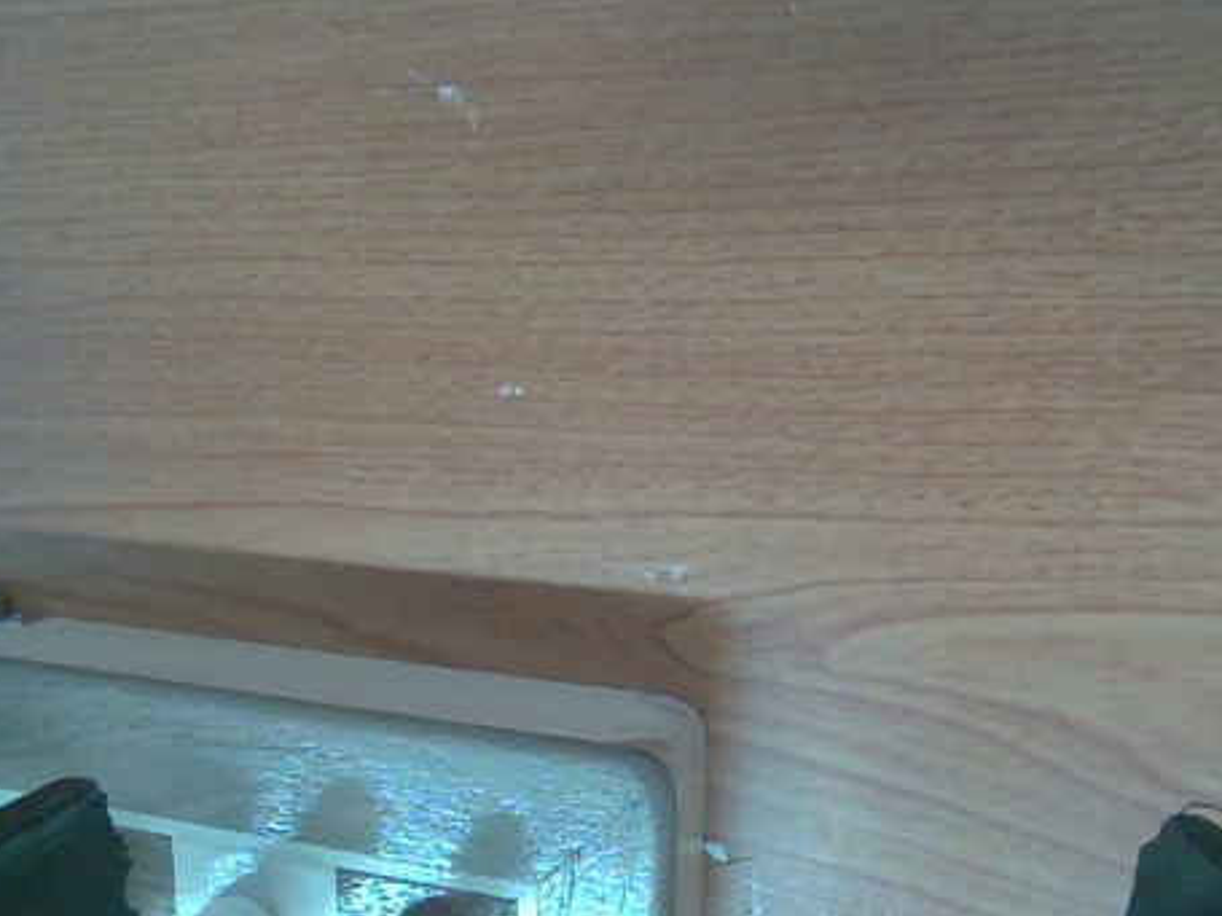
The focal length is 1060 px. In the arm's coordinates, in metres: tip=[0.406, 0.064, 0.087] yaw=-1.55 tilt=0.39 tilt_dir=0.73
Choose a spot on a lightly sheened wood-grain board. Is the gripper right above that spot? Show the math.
Lightly sheened wood-grain board: at (866, 299)
Where the gripper would land: (762, 634)
Gap right in the image ≈ 0.013 m
Gap up in the image ≈ 0.053 m
Image right, in the arm's axes = (cos(yaw), sin(yaw)) = (cos(-1.55), sin(-1.55)) = (0.021, -1.000)
Image up, in the arm's axes = (-sin(yaw), cos(yaw)) = (1.000, 0.021)
Move = gap right * image right + gap up * image up = 0.013 * (0.021, -1.000) + 0.053 * (1.000, 0.021) = (0.053, -0.012) m
New position = tip + move = (0.406, 0.064) + (0.053, -0.012) = (0.459, 0.052) m
Distance to move = sqrt(0.053^2 + (-0.012)^2) = 0.054 m
Lined up (within 0.02 m)? 0.054 >= 0.02, so no
